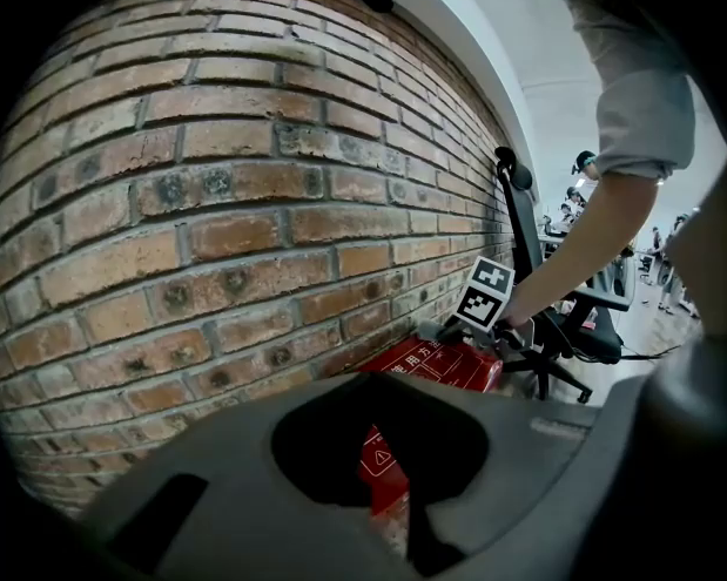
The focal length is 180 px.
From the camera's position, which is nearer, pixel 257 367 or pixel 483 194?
pixel 257 367

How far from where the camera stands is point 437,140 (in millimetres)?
355

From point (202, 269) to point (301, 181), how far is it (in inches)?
6.48

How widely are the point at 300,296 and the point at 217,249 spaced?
0.400 ft

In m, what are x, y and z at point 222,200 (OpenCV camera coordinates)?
(-0.161, -0.103, 0.158)

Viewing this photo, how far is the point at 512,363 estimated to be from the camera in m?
0.725

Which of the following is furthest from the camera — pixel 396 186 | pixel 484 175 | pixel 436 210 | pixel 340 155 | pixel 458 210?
pixel 484 175

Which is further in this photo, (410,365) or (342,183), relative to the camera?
(410,365)

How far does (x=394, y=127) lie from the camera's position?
0.271 metres

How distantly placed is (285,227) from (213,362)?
20.4cm

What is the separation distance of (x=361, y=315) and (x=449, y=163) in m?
0.474

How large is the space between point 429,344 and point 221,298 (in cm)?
37.6

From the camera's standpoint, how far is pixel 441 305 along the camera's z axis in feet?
1.672

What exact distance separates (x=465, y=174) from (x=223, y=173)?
63.7 cm

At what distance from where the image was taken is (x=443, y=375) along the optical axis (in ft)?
0.924

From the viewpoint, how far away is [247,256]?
191 mm

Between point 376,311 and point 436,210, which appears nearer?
point 376,311

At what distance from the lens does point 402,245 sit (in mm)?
348

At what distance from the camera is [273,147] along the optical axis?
0.173 meters

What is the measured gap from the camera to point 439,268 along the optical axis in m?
0.459

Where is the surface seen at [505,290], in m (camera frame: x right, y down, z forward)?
(0.192, 0.000, 0.202)

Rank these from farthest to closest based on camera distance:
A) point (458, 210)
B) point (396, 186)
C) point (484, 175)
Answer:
point (484, 175)
point (458, 210)
point (396, 186)

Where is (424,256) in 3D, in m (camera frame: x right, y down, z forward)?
(0.145, -0.081, 0.403)
